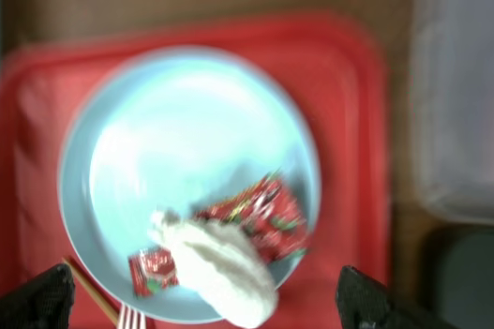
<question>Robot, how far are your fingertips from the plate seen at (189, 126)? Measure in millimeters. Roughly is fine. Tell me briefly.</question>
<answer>roughly 144 mm</answer>
